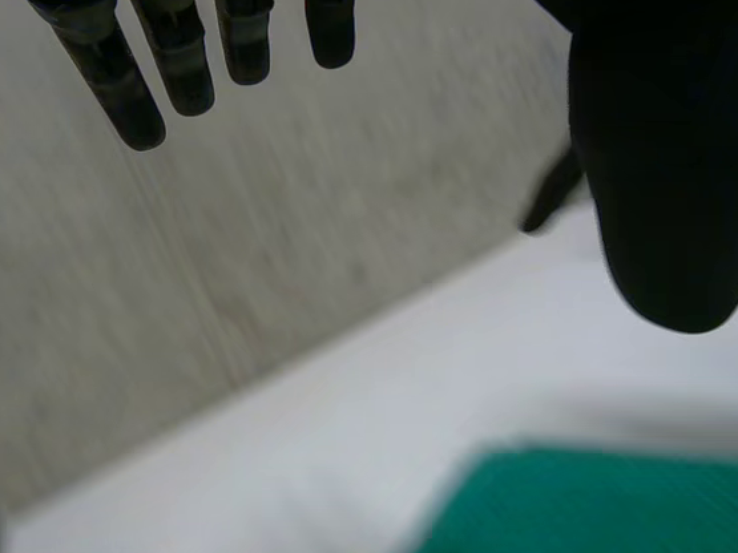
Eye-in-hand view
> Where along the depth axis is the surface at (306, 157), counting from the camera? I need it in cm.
70 cm
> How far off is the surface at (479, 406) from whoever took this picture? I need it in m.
0.41 m
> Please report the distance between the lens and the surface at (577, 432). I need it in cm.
33 cm
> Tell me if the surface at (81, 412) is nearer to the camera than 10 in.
no
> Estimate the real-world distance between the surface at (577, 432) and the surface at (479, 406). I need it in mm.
88 mm
